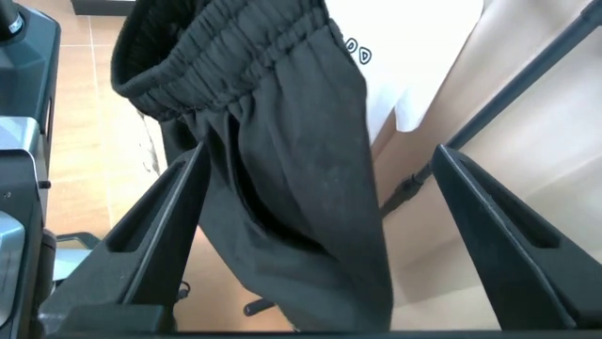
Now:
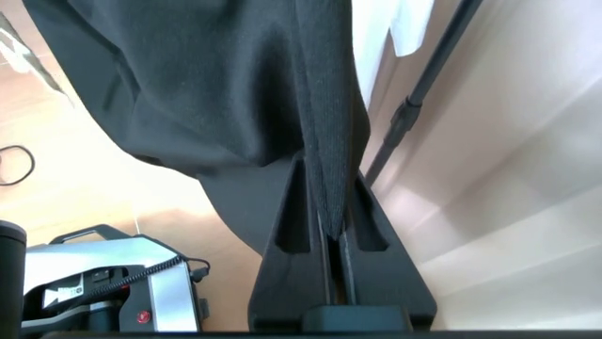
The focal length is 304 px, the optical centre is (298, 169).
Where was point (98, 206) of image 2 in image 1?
[74, 210]
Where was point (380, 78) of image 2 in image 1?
[376, 141]
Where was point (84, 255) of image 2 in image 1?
[63, 262]
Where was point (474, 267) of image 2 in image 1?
[434, 319]
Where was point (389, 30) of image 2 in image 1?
[394, 108]
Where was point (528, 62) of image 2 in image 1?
[501, 161]
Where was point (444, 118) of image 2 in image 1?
[427, 187]
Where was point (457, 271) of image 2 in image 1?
[418, 321]
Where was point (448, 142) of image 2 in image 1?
[427, 207]
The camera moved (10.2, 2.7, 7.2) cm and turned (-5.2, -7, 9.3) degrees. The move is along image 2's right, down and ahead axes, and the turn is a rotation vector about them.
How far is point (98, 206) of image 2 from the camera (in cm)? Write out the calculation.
In image 1: (74, 210)
Lens distortion: small
Without the rotation = (74, 210) rotated by (5.2, 7, -9.3) degrees = (135, 210)
Disparity in x = 135 - 98 = 37 px
Pixels from centre = 135 - 298 = -163 px
Depth = (focal length × move right - pixels from centre × move ahead) / disparity = (304 × 10.2 - (-163) × 7.2) / 37 = (3100.8 - (-1173.6)) / 37 = 4274.4 / 37 = 115.5 cm
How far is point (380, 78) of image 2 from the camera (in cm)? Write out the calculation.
In image 1: (376, 141)
Lens distortion: small
Without the rotation = (376, 141) rotated by (5.2, 7, -9.3) degrees = (410, 95)
Disparity in x = 410 - 380 = 30 px
Pixels from centre = 410 - 298 = 112 px
Depth = (focal length × move right - pixels from centre × move ahead) / disparity = (304 × 10.2 - 112 × 7.2) / 30 = (3100.8 - 806.4) / 30 = 2294.4 / 30 = 76.5 cm
